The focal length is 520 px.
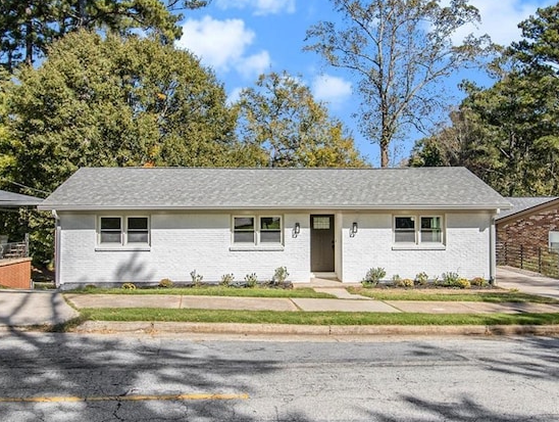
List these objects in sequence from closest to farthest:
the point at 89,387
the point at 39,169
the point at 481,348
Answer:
the point at 89,387 < the point at 481,348 < the point at 39,169

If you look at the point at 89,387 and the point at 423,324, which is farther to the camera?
the point at 423,324

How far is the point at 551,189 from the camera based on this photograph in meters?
43.6

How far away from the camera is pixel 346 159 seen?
37.6m

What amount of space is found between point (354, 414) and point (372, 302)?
7479 mm

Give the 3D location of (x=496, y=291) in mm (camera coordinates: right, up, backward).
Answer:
(6611, -2456, -16151)

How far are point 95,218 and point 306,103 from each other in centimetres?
2377

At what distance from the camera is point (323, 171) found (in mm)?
20815

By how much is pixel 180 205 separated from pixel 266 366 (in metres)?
10.0

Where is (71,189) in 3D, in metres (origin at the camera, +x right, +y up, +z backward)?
(-6.85, 0.71, -17.21)

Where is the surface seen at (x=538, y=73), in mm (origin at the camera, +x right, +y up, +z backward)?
(19114, 10187, -38914)

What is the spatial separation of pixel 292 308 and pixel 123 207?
23.8 feet

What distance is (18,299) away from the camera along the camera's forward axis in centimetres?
1097

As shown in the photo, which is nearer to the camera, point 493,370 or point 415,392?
point 415,392

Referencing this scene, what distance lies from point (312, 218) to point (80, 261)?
25.8 ft

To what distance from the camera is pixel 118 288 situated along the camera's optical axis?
15773 mm

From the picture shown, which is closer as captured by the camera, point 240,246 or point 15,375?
point 15,375

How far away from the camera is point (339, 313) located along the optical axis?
10796mm

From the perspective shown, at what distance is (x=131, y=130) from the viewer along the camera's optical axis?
25715 mm

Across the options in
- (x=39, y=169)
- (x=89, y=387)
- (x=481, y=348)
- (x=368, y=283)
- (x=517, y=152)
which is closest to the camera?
(x=89, y=387)

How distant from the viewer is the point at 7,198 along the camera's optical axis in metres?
20.0

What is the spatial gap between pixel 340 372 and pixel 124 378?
9.00ft

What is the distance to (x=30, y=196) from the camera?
24.6 meters
